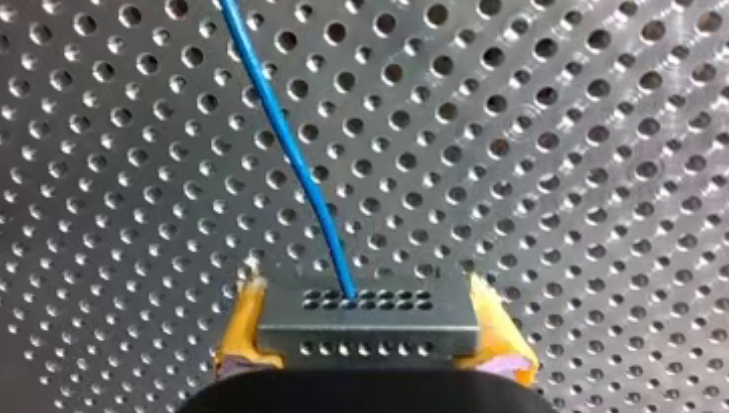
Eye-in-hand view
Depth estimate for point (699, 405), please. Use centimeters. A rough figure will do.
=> Point (699, 405) sits about 33 centimeters away.
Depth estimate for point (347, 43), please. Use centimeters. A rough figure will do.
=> Point (347, 43) sits about 24 centimeters away.
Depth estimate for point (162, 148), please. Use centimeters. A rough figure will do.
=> Point (162, 148) sits about 27 centimeters away.
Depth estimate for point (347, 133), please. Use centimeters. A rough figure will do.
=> Point (347, 133) sits about 26 centimeters away.
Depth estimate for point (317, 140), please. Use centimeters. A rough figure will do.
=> Point (317, 140) sits about 27 centimeters away.
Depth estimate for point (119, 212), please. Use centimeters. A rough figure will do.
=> Point (119, 212) sits about 29 centimeters away.
